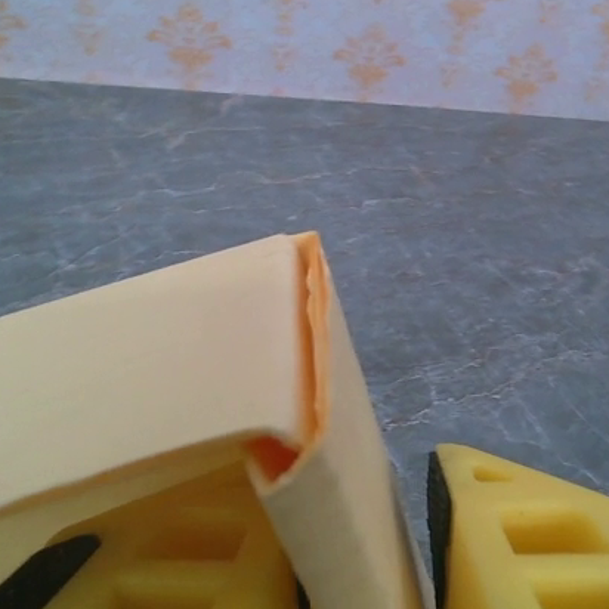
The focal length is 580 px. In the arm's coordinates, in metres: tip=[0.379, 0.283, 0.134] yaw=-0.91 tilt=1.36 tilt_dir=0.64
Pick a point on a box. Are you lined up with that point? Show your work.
Box: pixel (87, 362)
Going straight down, the gripper lands: below the picture
Error right in the picture ≈ -0.040 m
Error up in the picture ≈ -0.004 m
Picture right, in the arm's axes = (cos(yaw), sin(yaw)) = (cos(-0.91), sin(-0.91)) = (0.614, -0.790)
Picture up, in the arm's axes = (-sin(yaw), cos(yaw)) = (0.790, 0.614)
Move = error right × picture right + error up × picture up = -0.040 × (0.614, -0.790) + (-0.004) × (0.790, 0.614) = (-0.028, 0.029) m
Target = tip + move = (0.379, 0.283) + (-0.028, 0.029) = (0.351, 0.312) m
Length of the move = √((-0.028)² + 0.029²) = 0.040 m
Lined up (within 0.02 m)? 0.040 ≥ 0.02, so no
